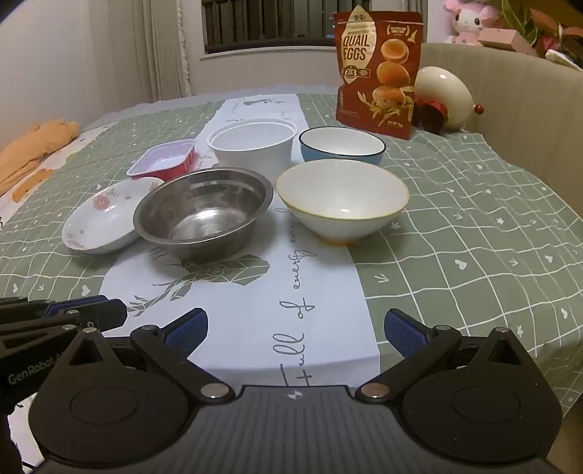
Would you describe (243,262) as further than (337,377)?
Yes

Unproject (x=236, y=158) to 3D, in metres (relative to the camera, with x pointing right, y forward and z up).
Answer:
(-0.083, 0.369, 0.125)

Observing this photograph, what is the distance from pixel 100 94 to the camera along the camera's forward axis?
1.31 meters

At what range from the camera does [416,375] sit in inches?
2.37

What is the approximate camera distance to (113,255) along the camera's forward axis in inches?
12.21

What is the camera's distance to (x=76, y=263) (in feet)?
0.98

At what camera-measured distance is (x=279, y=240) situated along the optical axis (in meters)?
0.32

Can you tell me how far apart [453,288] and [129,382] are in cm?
29.0

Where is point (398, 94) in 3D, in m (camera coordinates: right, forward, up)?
(0.263, 0.581, 0.385)

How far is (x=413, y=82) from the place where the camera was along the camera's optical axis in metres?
0.55

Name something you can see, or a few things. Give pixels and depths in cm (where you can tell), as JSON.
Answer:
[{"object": "floral plate", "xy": [100, 218], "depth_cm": 37.5}, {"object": "white plastic tub", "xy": [253, 145]}, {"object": "red rectangular tray", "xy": [164, 160], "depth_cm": 54.3}, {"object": "steel bowl", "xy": [202, 211], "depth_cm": 36.9}, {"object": "blue bowl", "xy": [340, 145], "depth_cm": 46.3}]

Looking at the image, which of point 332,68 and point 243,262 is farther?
point 332,68

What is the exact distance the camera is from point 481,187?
42.5 cm

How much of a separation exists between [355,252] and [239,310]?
0.468 feet

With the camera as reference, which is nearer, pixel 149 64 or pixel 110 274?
pixel 110 274

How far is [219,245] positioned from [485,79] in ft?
3.02

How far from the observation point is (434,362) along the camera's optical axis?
65 millimetres

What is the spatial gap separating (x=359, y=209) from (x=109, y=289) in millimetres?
327
